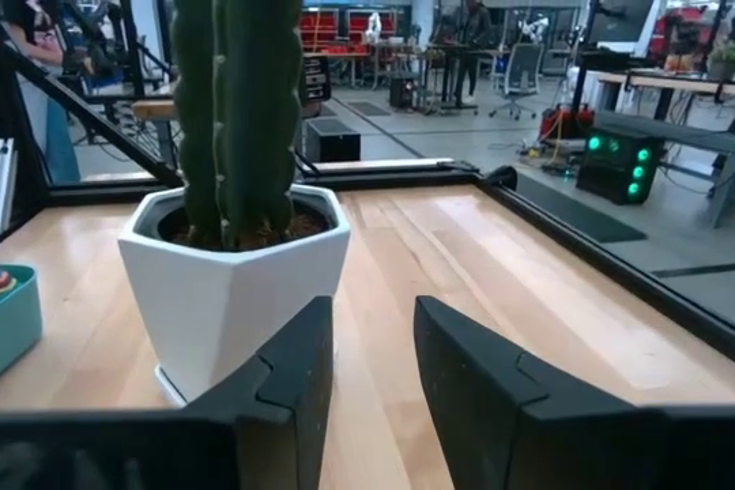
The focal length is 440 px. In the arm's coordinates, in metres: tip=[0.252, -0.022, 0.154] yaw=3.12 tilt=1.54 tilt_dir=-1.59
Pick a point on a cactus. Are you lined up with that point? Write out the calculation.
Cactus: at (237, 45)
Spot straight below the gripper: below the image
Gap right in the image ≈ -0.058 m
Gap up in the image ≈ 0.134 m
Image right, in the arm's axes = (cos(yaw), sin(yaw)) = (cos(3.12), sin(3.12)) = (-1.000, 0.022)
Image up, in the arm's axes = (-sin(yaw), cos(yaw)) = (-0.022, -1.000)
Move = gap right × image right + gap up × image up = -0.058 × (-1.000, 0.022) + 0.134 × (-0.022, -1.000) = (0.055, -0.135) m
Goal = tip + move = (0.252, -0.022) + (0.055, -0.135) = (0.307, -0.157) m
Length of the move = √(0.055² + (-0.135)²) = 0.146 m
Lined up (within 0.02 m)? 0.146 ≥ 0.02, so no
